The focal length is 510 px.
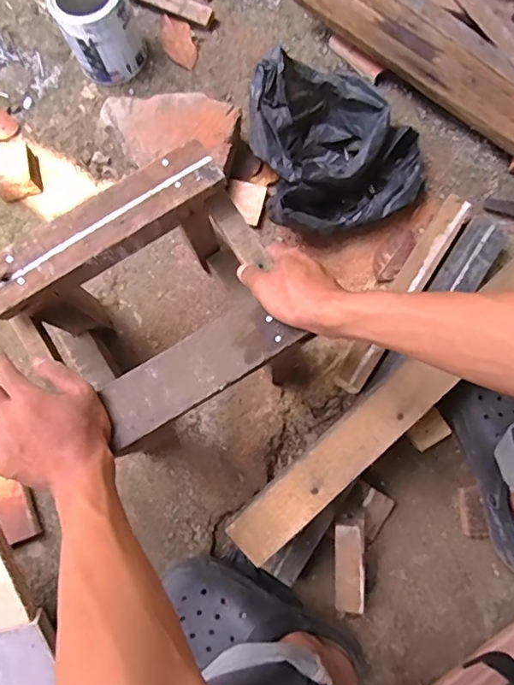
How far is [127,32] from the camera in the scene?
74.3cm

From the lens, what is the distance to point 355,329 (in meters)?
0.433

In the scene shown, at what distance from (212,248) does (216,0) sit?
1.548 ft

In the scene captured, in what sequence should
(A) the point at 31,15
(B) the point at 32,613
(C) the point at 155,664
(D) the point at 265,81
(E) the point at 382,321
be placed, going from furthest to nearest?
(A) the point at 31,15
(D) the point at 265,81
(B) the point at 32,613
(E) the point at 382,321
(C) the point at 155,664

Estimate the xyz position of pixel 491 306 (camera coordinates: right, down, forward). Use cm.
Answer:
(16.0, -2.5, 35.4)

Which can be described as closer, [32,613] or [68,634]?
[68,634]

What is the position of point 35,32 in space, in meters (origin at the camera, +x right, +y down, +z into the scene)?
(-0.365, -0.511, 0.825)

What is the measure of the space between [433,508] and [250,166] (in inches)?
22.04

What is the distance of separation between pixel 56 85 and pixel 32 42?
8.9 centimetres

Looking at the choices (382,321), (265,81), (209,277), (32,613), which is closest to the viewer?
(382,321)

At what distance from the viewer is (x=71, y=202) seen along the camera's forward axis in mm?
781

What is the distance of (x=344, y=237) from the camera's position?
777 mm

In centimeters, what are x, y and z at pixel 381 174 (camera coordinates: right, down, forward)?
(18.3, -24.6, 74.9)

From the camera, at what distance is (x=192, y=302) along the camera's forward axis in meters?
0.747

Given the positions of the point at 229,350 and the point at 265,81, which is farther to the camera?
the point at 265,81

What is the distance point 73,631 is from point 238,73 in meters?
0.790

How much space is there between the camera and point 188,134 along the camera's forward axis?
28.06 inches

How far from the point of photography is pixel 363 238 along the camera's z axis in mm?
769

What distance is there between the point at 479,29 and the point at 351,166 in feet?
1.084

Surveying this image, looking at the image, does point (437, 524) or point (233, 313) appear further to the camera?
point (437, 524)

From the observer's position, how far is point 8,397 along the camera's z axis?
1.459 feet

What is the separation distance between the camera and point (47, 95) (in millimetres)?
813

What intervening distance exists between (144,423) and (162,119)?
1.496 feet
